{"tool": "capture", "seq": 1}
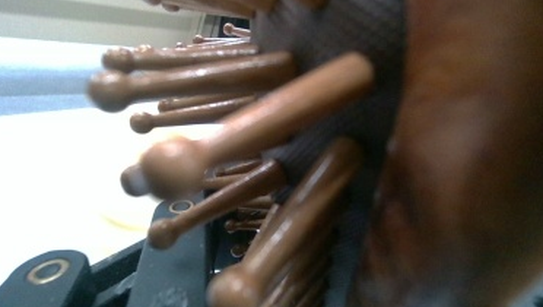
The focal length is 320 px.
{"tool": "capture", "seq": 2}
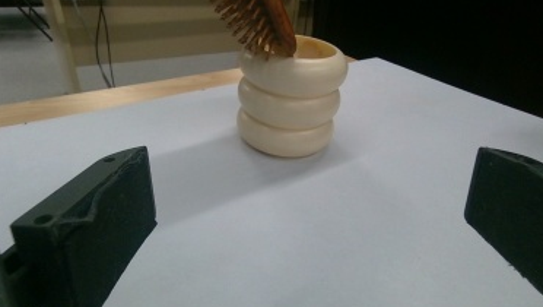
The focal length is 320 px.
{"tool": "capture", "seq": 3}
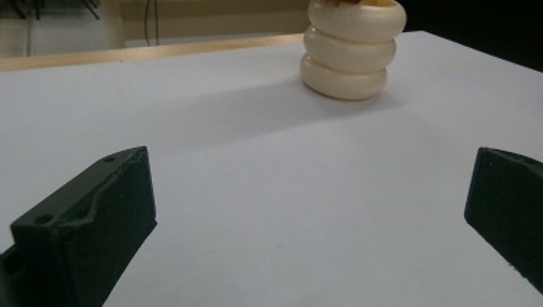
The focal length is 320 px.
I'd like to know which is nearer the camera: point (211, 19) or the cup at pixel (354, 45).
The cup at pixel (354, 45)
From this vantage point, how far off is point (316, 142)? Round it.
29 cm
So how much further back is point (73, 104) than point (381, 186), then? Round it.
5 cm
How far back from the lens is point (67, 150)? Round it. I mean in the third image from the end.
35 cm
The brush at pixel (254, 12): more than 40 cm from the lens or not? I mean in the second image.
No
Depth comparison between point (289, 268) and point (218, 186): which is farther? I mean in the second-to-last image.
Point (218, 186)
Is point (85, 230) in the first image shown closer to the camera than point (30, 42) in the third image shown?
Yes
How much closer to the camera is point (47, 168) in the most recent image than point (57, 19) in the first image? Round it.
104 cm
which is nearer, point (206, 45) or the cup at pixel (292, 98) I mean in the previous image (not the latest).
The cup at pixel (292, 98)
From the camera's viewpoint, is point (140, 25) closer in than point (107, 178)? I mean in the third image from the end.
No
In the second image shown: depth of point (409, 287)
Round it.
21 cm
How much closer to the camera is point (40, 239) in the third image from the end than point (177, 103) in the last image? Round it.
6 cm
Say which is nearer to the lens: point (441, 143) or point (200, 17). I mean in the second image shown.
Point (441, 143)
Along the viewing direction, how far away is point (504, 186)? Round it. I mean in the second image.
8 cm
